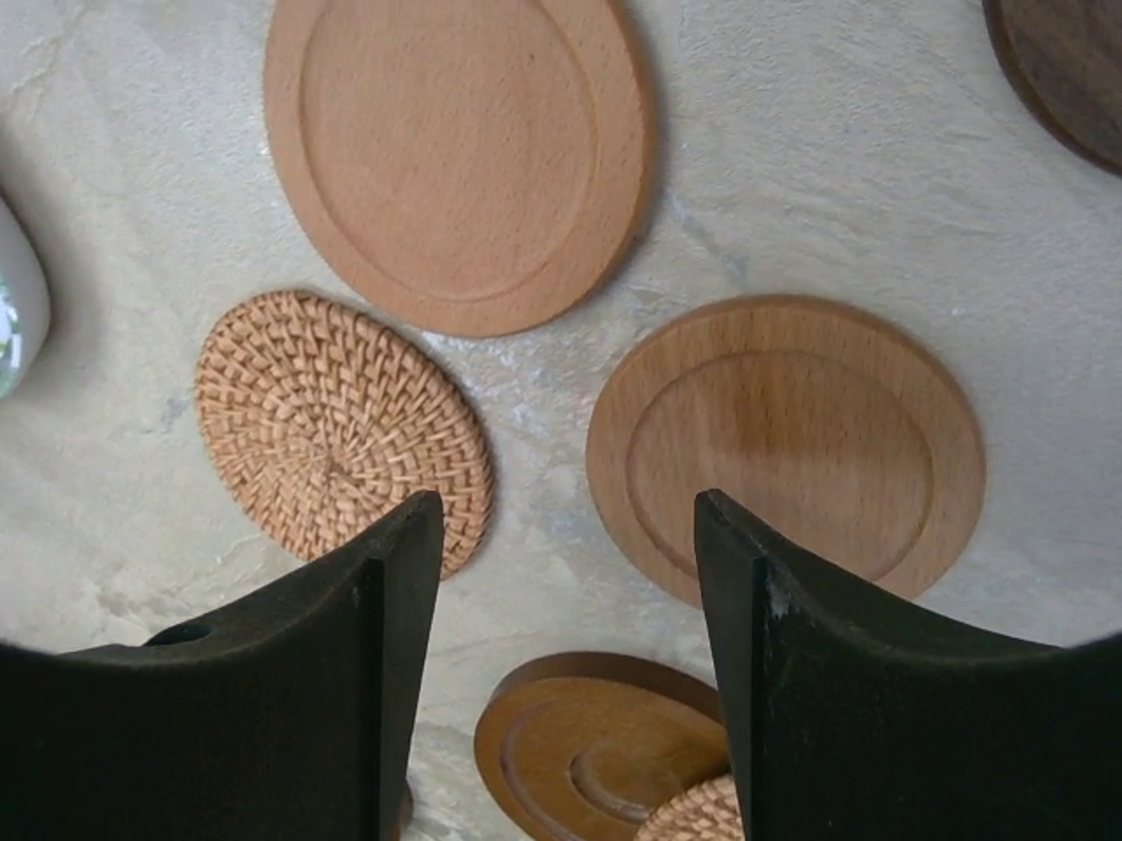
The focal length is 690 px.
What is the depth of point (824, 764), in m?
0.073
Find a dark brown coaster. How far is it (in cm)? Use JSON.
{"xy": [1066, 70], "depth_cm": 10.9}
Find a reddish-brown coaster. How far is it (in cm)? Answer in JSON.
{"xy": [588, 754], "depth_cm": 23.2}
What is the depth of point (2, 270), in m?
0.190
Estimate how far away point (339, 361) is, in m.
0.186
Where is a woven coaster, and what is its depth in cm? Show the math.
Location: (342, 430)
Edge pixels: (203, 348), (483, 535)
Size in the image = √((483 - 203)² + (535 - 348)²) = 337 px
Actual size ≈ 9.8 cm
Depth = focal length × actual size / size in the image = 690 × 9.8 / 337 = 20.1 cm
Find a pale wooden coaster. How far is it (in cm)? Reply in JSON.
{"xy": [788, 447], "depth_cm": 15.7}
